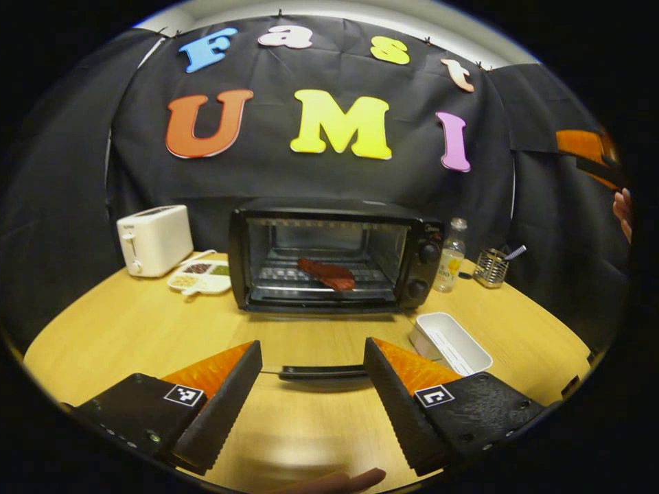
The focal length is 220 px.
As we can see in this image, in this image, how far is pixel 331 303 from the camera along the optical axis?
348 millimetres

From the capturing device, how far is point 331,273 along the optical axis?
0.374 m

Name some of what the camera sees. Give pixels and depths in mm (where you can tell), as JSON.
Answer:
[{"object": "door handle", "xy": [322, 372]}, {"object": "clear bottle", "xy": [451, 257]}, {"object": "white toaster", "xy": [155, 239], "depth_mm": 363}, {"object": "empty white tray", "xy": [451, 342], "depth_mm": 276}, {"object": "wire holder", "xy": [490, 267]}, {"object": "wooden table", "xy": [113, 329]}]

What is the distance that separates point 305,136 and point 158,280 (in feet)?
2.018

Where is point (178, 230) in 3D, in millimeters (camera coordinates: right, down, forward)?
(-388, -49, 466)

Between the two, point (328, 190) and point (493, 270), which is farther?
point (328, 190)

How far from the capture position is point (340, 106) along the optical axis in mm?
588

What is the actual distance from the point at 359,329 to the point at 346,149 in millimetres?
584

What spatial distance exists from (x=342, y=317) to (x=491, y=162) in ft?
3.144

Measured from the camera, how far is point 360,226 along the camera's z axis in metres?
0.305

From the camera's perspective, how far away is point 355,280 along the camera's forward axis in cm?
39.6

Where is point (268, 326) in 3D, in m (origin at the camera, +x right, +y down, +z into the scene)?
(-0.098, 0.145, 0.322)

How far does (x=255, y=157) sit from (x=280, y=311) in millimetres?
514

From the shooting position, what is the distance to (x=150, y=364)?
0.179 meters

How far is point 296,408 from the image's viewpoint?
0.609 ft

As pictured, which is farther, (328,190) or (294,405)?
(328,190)

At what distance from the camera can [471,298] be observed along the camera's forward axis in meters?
0.427
